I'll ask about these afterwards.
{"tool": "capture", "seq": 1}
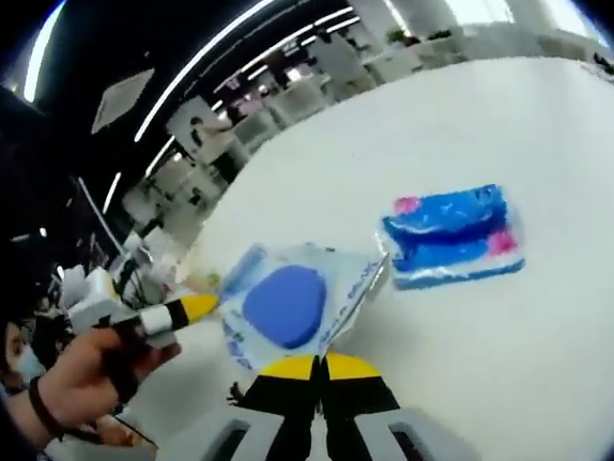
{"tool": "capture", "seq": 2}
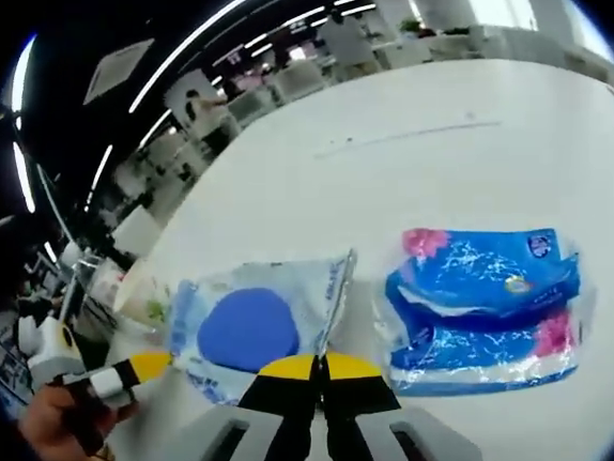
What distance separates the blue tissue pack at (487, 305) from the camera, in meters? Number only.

0.085

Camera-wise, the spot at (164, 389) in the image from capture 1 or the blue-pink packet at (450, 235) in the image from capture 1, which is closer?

blue-pink packet at (450, 235) in the image from capture 1

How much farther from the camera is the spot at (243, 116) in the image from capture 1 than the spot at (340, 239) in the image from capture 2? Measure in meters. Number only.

2.535

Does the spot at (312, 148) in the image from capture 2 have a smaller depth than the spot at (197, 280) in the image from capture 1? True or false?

false

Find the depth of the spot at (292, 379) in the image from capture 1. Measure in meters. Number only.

0.077

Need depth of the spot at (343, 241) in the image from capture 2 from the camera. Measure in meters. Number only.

0.199

